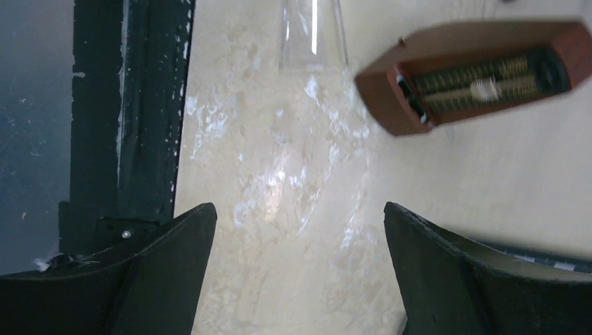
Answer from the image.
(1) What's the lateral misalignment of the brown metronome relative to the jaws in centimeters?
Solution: 12.9 cm to the right
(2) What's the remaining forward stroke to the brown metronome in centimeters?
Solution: 13.4 cm
